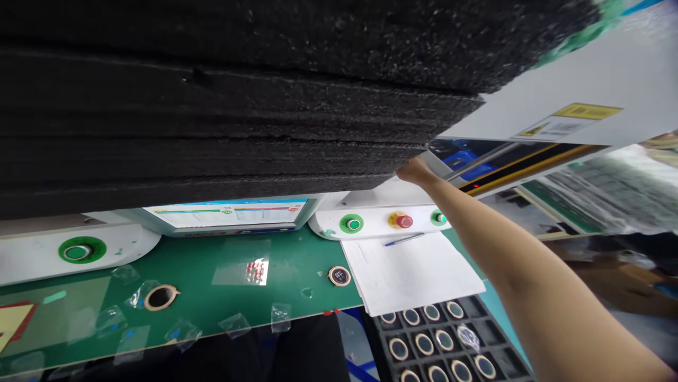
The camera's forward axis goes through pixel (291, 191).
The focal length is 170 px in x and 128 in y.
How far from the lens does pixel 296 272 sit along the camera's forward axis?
1.157 feet

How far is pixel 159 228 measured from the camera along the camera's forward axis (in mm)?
300

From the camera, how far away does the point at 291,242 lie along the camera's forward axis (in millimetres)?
395

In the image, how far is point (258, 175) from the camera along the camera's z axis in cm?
12.1

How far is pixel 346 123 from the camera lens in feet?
0.293

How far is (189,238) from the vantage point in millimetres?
364

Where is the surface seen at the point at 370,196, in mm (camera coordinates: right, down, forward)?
(187, 15, 402)

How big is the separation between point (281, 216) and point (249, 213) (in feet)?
0.195

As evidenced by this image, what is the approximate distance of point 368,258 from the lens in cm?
39.7

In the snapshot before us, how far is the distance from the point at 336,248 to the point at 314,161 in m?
0.362

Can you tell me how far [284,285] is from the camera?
1.096ft

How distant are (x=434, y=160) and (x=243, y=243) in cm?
61.5

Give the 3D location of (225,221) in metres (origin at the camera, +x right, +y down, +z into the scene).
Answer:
(-0.119, 0.071, 0.301)

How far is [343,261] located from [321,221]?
13.7 cm

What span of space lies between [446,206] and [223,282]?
1.429 ft

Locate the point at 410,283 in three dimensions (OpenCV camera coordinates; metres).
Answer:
(0.260, 0.266, 0.370)

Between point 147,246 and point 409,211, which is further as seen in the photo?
point 409,211

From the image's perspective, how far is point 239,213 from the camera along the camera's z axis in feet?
0.891

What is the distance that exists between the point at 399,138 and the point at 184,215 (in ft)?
0.969
